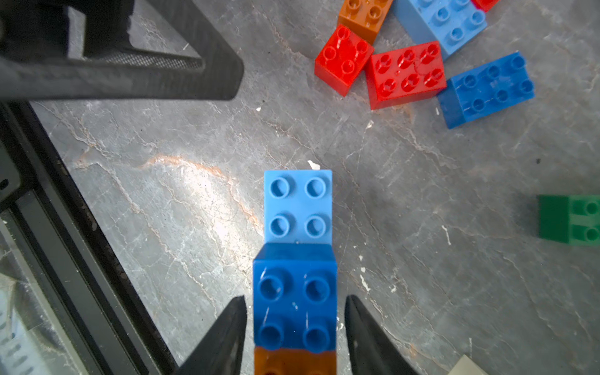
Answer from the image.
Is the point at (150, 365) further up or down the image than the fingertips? down
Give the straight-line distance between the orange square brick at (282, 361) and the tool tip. roughly 0.8 in
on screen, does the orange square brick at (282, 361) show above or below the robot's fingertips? below
